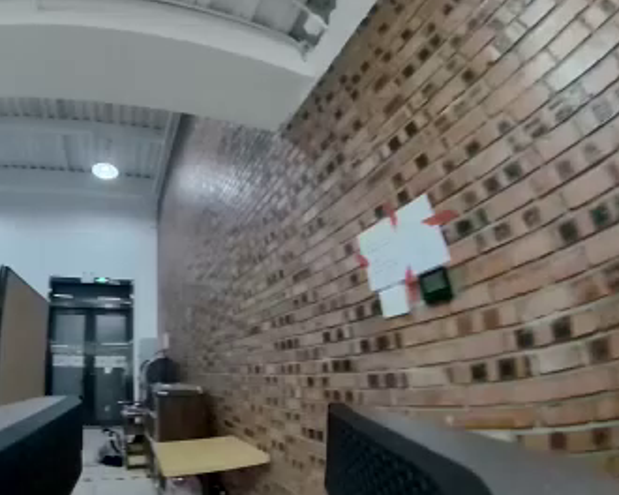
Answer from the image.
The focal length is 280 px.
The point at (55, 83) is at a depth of 845mm.
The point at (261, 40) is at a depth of 1265mm.
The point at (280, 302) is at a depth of 1498mm.
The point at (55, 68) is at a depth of 789mm.
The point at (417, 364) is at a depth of 853mm.
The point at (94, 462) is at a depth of 2238mm.
